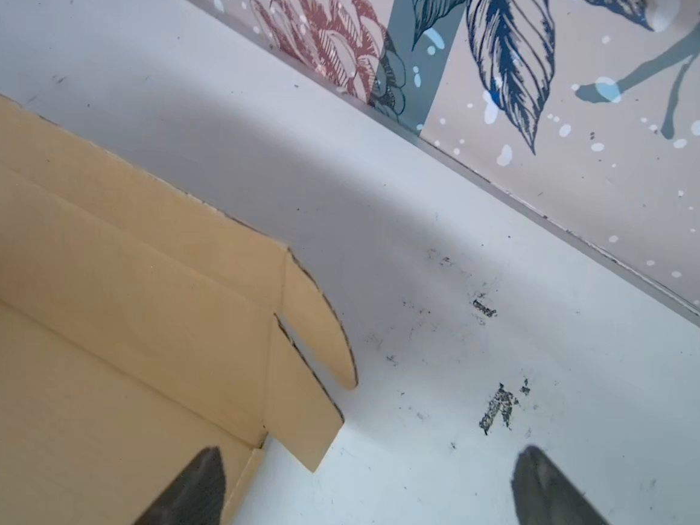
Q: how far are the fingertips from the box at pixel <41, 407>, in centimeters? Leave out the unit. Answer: 33.9
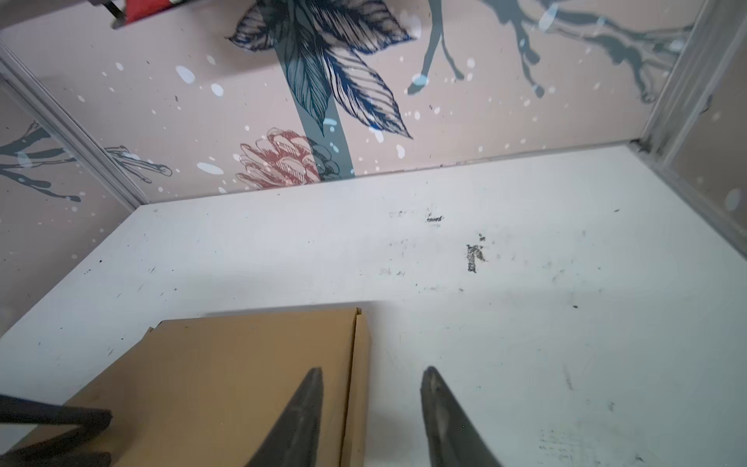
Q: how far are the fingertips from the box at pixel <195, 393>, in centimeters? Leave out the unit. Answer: 23.2
